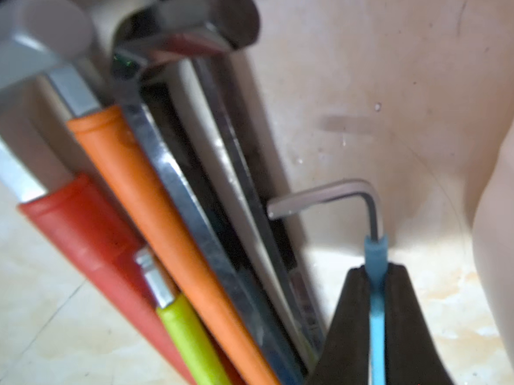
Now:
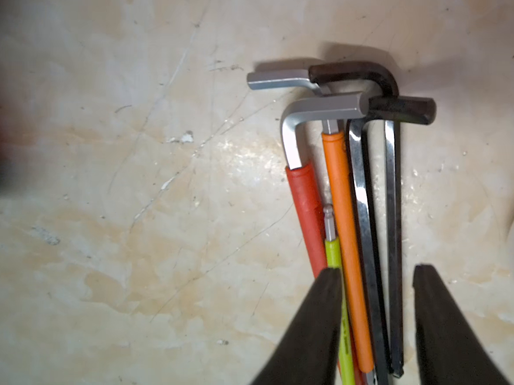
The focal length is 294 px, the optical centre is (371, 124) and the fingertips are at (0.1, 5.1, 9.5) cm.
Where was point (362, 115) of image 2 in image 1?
[64, 56]
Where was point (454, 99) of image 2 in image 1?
[334, 3]
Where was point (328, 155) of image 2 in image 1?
[95, 158]
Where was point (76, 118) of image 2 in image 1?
out of view
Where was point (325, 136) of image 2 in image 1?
[74, 123]
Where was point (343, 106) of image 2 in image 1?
out of view
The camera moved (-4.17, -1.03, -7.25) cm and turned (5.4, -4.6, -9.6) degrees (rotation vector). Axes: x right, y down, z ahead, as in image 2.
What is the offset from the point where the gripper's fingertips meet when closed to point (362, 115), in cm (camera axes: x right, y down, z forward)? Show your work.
Match in image 1: (64, 56)
Lens distortion: small
Corrected for the turn = (64, 56) rotated by (-5.4, 4.6, 9.6) degrees = (127, 45)
Parallax in x = 127 - 362 = -235 px
Pixels from centre = 127 - 371 = -244 px
Depth = (focal length * move right - pixels from centre * move ahead) / parallax = (294 * (-4.17) - (-244) * (-7.25)) / (-235) = (-1225.98 - 1769) / (-235) = -2994.98 / (-235) = 12.7 cm
Right of the camera = (x - centre x) * depth / focal length = (362 - 371) * 12.7 / 294 = -0.4 cm
Down from the camera = (y - centre y) * depth / focal length = (115 - 124) * 12.7 / 294 = -0.4 cm
From the fingertips = (right, down, depth) - fingertips = (-0.4, -0.4, 12.7) - (0.1, 5.1, 9.5) = (-0.5, -5.5, 3.2) cm
Is that point where the fingertips would close? no
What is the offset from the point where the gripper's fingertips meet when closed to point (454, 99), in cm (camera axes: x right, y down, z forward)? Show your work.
Match in image 1: (334, 3)
Lens distortion: small
Corrected for the turn = (334, 3) rotated by (-5.4, 4.6, 9.6) degrees = (376, 32)
Parallax in x = 376 - 454 = -78 px
Pixels from centre = 376 - 371 = 5 px
Depth = (focal length * move right - pixels from centre * move ahead) / parallax = (294 * (-4.17) - 5 * (-7.25)) / (-78) = (-1225.98 - (-36.25)) / (-78) = -1189.73 / (-78) = 15.3 cm
Right of the camera = (x - centre x) * depth / focal length = (454 - 371) * 15.3 / 294 = 4.3 cm
Down from the camera = (y - centre y) * depth / focal length = (99 - 124) * 15.3 / 294 = -1.3 cm
From the fingertips = (right, down, depth) - fingertips = (4.3, -1.3, 15.3) - (0.1, 5.1, 9.5) = (4.2, -6.4, 5.8) cm
Is that point where the fingertips would close? no
